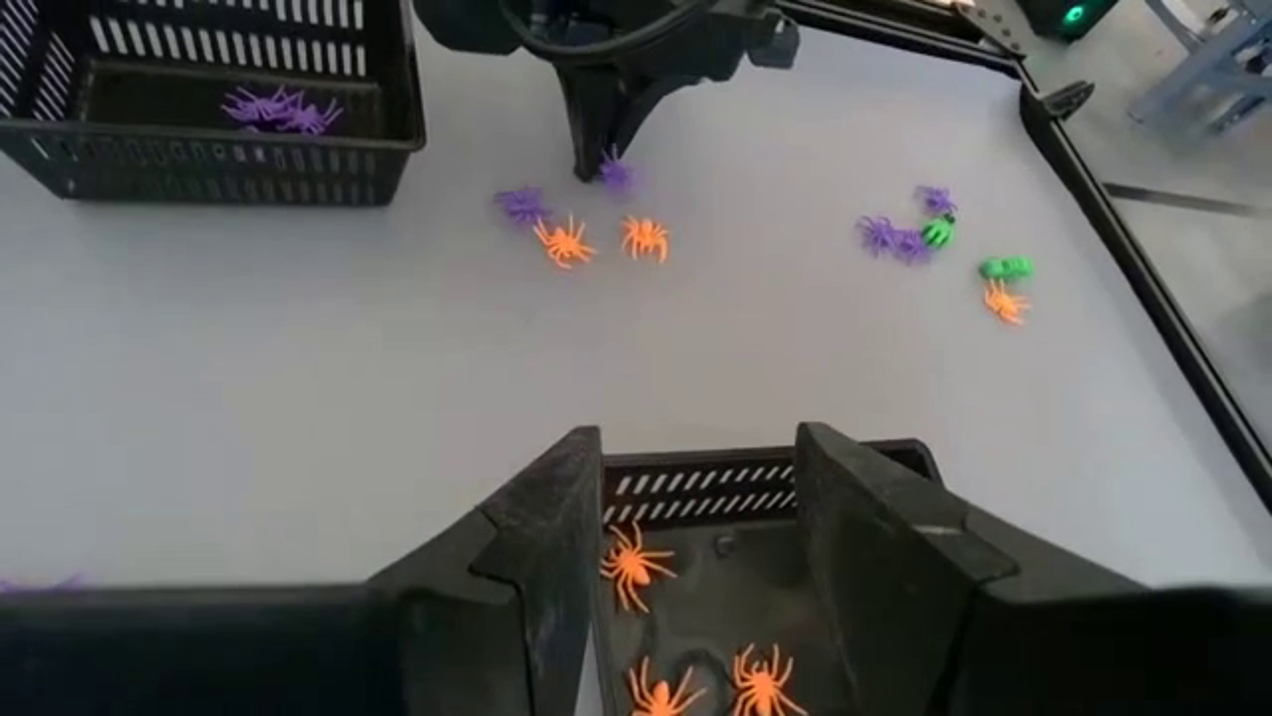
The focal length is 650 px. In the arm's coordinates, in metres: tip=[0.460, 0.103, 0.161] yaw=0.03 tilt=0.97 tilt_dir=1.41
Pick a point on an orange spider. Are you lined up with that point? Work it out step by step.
Orange spider: at (625, 565)
Going straight down, the gripper lands at: (553, 636)
Error right in the image ≈ 0.025 m
Error up in the image ≈ 0.025 m
Image right, in the arm's axes = (cos(yaw), sin(yaw)) = (cos(0.03), sin(0.03)) = (1.000, 0.030)
Image up, in the arm's axes = (-sin(yaw), cos(yaw)) = (-0.030, 1.000)
Move = error right × image right + error up × image up = 0.025 × (1.000, 0.030) + 0.025 × (-0.030, 1.000) = (0.024, 0.026) m
Goal = tip + move = (0.460, 0.103) + (0.024, 0.026) = (0.484, 0.129) m
Length of the move = √(0.024² + 0.026²) = 0.035 m
Lined up (within 0.02 m)? 0.035 ≥ 0.02, so no
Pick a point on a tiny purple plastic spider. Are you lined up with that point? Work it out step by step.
Tiny purple plastic spider: at (307, 120)
Going straight down, the gripper lands at: (553, 636)
Error right in the image ≈ -0.140 m
Error up in the image ≈ 0.223 m
Image right, in the arm's axes = (cos(yaw), sin(yaw)) = (cos(0.03), sin(0.03)) = (1.000, 0.030)
Image up, in the arm's axes = (-sin(yaw), cos(yaw)) = (-0.030, 1.000)
Move = error right × image right + error up × image up = -0.140 × (1.000, 0.030) + 0.223 × (-0.030, 1.000) = (-0.147, 0.219) m
Goal = tip + move = (0.460, 0.103) + (-0.147, 0.219) = (0.313, 0.322) m
Length of the move = √((-0.147)² + 0.219²) = 0.264 m
Lined up (within 0.02 m)? 0.264 ≥ 0.02, so no
